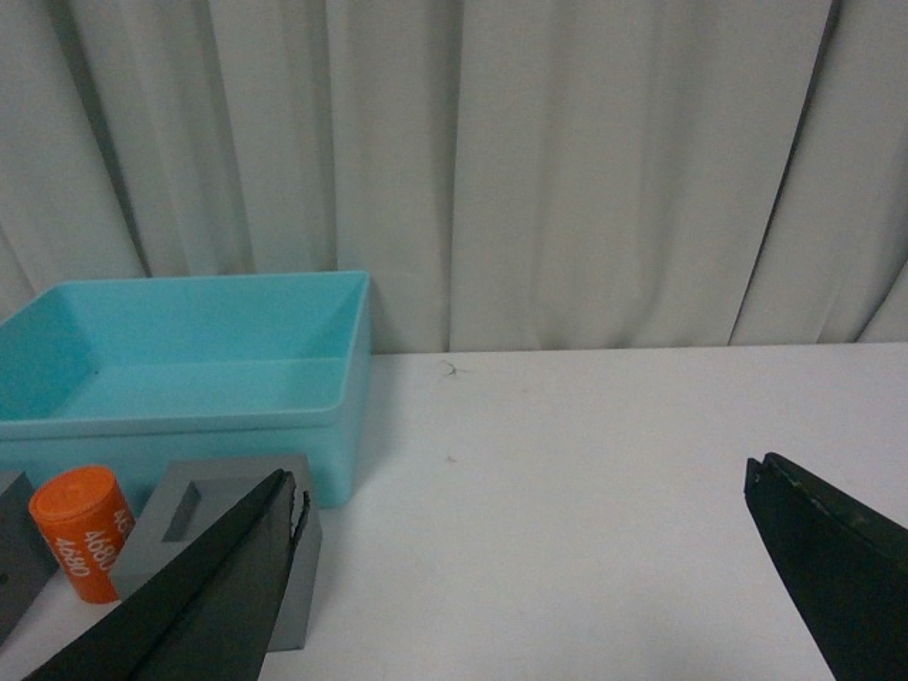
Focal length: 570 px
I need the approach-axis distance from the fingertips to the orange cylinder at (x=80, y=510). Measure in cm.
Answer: About 16.2 centimeters, forward only.
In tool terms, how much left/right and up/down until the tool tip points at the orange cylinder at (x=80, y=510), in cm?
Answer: Go 23.0 centimeters left and 17.9 centimeters down.
